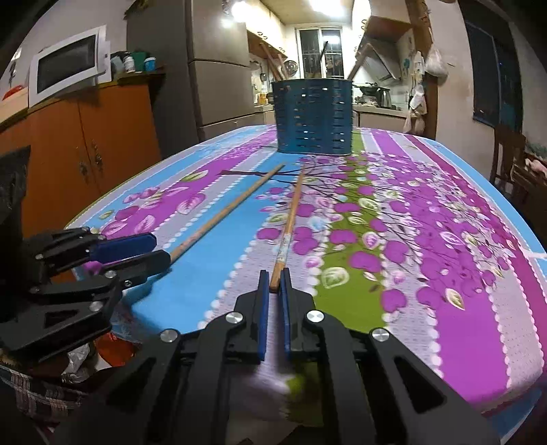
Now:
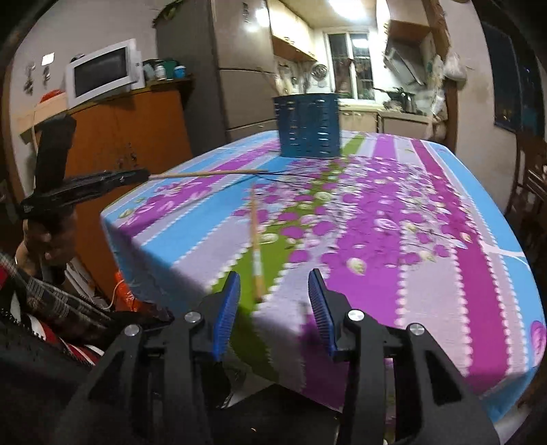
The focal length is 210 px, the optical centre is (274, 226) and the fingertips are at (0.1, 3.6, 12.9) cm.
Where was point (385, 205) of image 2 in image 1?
[437, 214]
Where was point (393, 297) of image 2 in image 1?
[493, 326]
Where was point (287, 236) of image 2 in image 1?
[362, 269]
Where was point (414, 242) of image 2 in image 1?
[481, 257]
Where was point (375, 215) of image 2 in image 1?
[437, 228]
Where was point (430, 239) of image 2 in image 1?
[490, 251]
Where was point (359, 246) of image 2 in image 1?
[444, 272]
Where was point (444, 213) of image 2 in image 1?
[485, 219]
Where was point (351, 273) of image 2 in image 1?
[455, 310]
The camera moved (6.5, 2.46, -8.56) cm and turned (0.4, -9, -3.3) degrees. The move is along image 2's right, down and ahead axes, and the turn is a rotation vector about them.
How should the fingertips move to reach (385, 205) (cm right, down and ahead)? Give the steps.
In image 1: (437, 214)
Lens distortion: too large to triangulate
Depth ≈ 23.3 cm
Right of the camera ≈ 13.6 cm
Down from the camera ≈ -2.5 cm
Offset = (right, down, depth) − fingertips = (13.6, -2.5, 23.3) − (0.1, 3.6, 12.9) = (13.5, -6.1, 10.4) cm
If I closed now, would that point be between the fingertips? no
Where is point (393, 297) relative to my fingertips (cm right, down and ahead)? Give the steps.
In image 1: (493, 326)
Lens distortion: too large to triangulate
Depth ≈ 12.8 cm
Right of the camera ≈ 8.6 cm
Down from the camera ≈ 5.1 cm
Offset = (right, down, depth) − fingertips = (8.6, 5.1, 12.8) − (0.1, 3.6, 12.9) = (8.5, 1.5, -0.1) cm
If I closed now, would that point be between the fingertips? no
